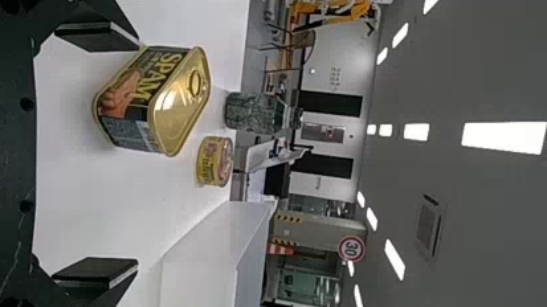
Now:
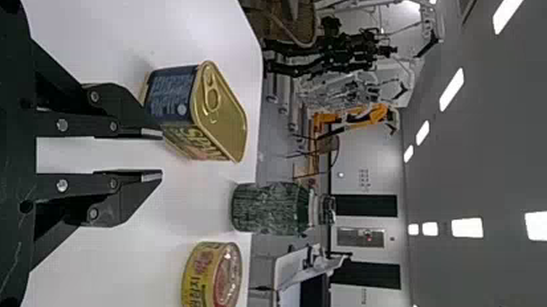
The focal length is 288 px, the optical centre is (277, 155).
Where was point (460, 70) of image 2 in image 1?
out of view
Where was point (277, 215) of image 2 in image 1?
[260, 119]
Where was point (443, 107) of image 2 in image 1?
[426, 10]
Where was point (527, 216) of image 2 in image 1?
[466, 125]
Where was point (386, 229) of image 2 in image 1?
[347, 127]
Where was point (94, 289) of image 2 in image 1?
[159, 162]
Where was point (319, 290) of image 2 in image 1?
[281, 175]
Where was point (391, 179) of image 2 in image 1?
[360, 80]
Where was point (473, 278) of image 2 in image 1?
[410, 173]
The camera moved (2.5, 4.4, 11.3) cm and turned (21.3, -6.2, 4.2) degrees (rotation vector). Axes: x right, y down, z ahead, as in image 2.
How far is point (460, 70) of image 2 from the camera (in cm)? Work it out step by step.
Same point in image 1: out of view, so can't triangulate
Estimated depth ≈ 454.3 cm
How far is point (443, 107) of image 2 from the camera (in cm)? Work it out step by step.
Same point in image 1: (426, 10)
Lens distortion: small
Without the rotation = (426, 10) rotated by (-21.3, 6.2, -4.2) degrees = (441, 113)
Parallax in y = 113 − 107 = 6 px, too small to triangulate
Estimated depth ≈ 526.8 cm
